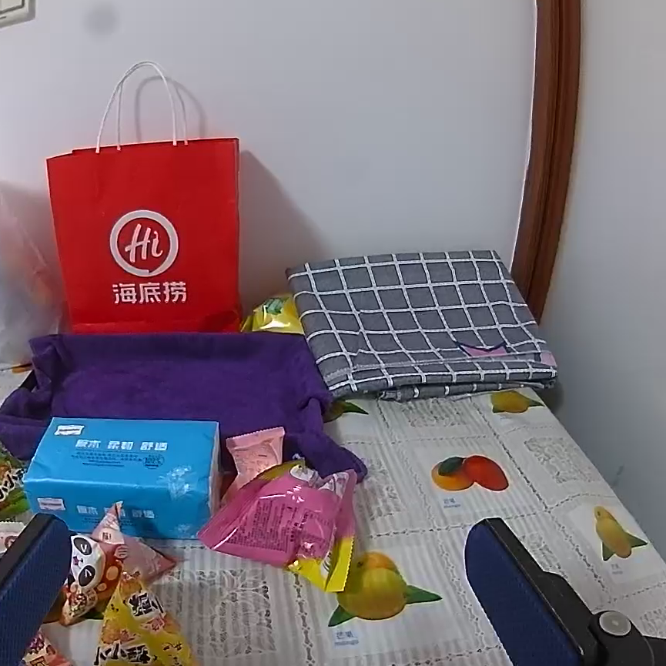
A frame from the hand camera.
Estimate the physical length of the pink snack packet located at <287, 519> from the picture. Measure in centimetres. 10 cm
Please identify which of the yellow packet located at <142, 647> and the red paper bag located at <145, 220> is nearest the camera. the yellow packet
